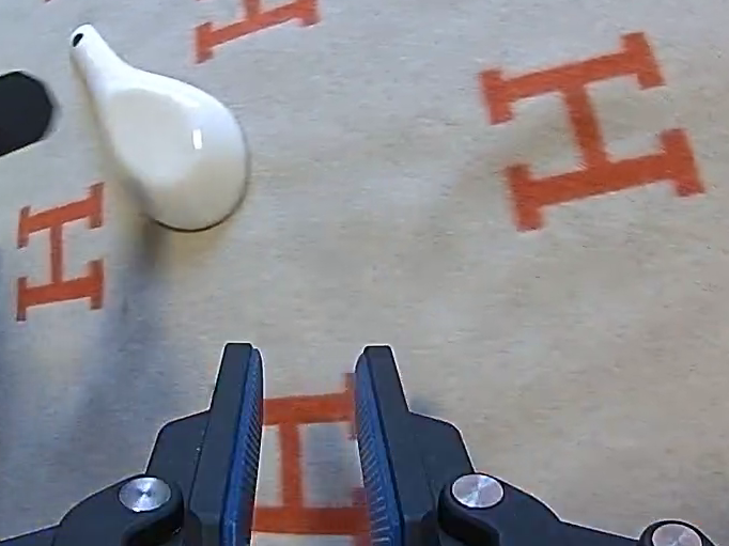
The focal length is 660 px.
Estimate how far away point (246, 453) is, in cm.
8.9
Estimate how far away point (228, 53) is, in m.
0.21
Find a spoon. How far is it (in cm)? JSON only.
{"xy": [167, 139], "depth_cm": 19.3}
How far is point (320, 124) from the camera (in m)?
0.18
